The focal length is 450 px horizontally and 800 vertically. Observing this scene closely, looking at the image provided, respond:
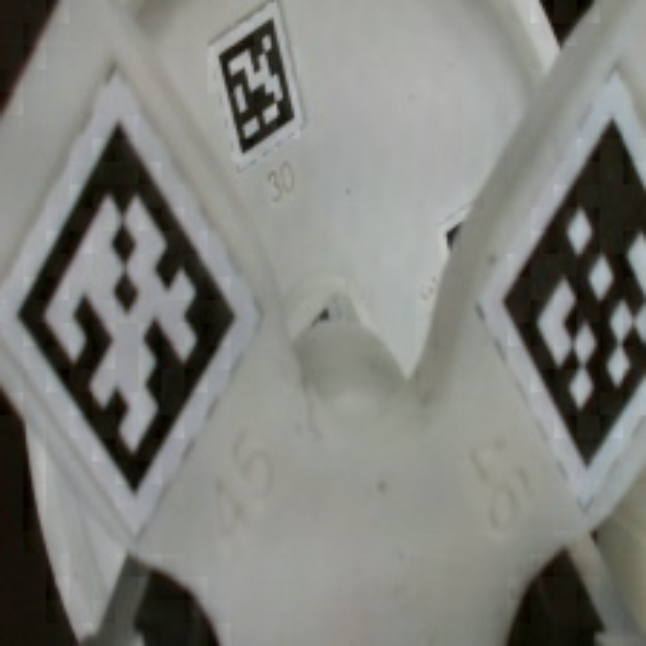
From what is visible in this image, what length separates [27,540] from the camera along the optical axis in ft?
0.572

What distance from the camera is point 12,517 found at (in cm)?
17.3

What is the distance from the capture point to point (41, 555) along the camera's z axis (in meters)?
0.175
